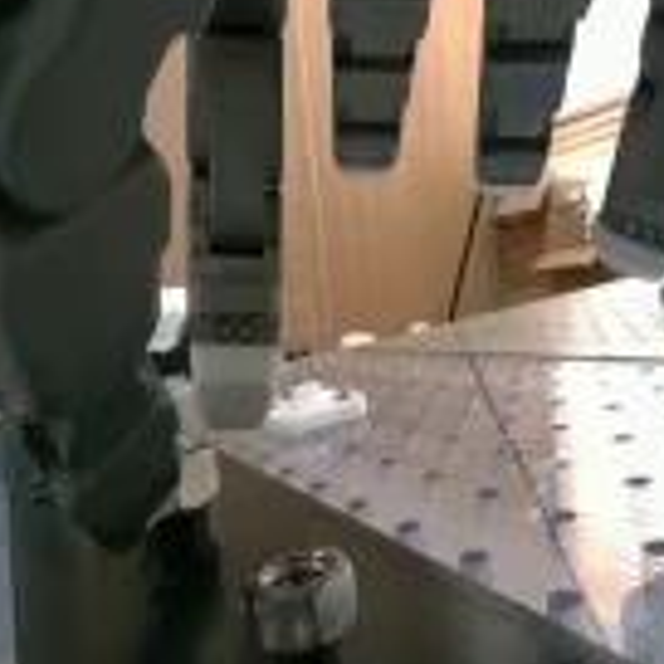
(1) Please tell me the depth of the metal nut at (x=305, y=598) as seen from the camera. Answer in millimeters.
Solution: 77 millimeters.
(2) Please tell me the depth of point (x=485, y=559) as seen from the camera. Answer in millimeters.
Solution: 135 millimeters.
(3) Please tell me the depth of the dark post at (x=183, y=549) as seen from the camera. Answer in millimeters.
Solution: 138 millimeters.
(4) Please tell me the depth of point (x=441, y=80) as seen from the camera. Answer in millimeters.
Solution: 3386 millimeters.
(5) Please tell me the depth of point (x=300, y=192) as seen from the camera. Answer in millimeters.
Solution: 2959 millimeters.
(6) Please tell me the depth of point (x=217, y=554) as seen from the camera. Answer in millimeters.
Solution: 143 millimeters.
